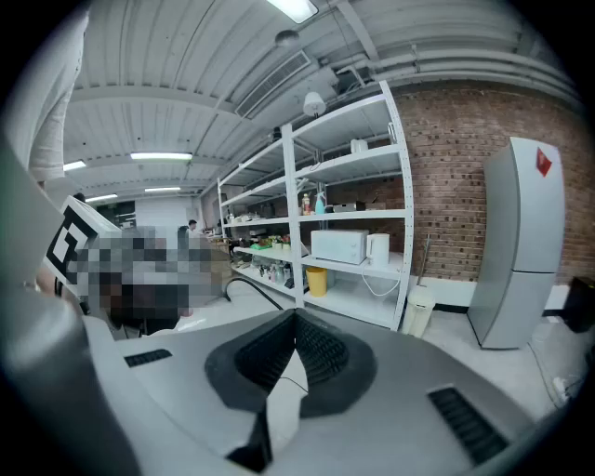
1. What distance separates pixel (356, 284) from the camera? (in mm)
1582
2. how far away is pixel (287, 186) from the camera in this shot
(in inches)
53.8
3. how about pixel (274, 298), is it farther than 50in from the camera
Yes
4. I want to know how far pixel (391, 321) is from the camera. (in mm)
905
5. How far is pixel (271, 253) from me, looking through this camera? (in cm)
181.6
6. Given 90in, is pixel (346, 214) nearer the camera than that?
Yes
